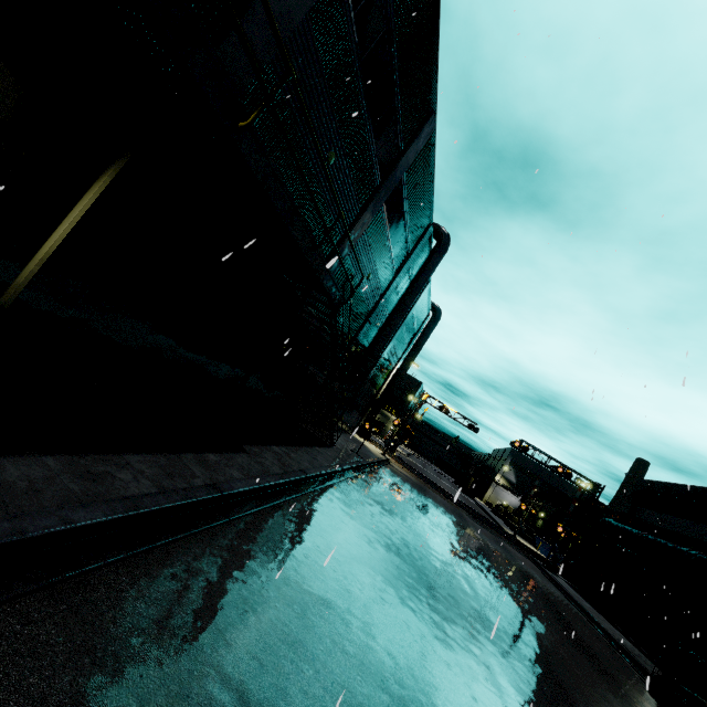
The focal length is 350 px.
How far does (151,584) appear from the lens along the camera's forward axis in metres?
4.01

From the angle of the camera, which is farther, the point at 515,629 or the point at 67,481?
the point at 515,629

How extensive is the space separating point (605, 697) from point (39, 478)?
1471 cm

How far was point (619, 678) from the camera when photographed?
12664 millimetres

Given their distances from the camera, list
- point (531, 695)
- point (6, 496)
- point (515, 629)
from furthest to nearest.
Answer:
point (515, 629) > point (531, 695) > point (6, 496)

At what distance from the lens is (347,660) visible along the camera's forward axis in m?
4.84

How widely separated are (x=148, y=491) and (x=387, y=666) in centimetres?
437

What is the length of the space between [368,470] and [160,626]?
18.7 meters

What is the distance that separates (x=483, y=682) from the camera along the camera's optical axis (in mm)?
6547

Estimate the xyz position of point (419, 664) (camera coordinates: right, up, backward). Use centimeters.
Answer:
(108, -511, -580)

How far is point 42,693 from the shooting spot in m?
2.55

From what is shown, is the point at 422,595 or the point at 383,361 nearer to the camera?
the point at 422,595

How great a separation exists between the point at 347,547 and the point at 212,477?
3.82m

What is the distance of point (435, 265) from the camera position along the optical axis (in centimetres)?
2369

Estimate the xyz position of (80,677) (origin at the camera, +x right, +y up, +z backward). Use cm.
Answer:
(-215, -255, -278)

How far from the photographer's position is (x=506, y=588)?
1507 centimetres

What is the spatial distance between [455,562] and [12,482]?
14.2 metres

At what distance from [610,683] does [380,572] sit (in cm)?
1001

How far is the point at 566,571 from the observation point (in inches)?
1331

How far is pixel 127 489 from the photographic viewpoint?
4.87m

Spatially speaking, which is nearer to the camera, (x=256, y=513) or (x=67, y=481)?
(x=67, y=481)

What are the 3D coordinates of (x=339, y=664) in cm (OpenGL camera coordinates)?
(-18, -411, -468)

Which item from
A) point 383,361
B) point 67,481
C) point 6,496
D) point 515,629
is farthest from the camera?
point 383,361
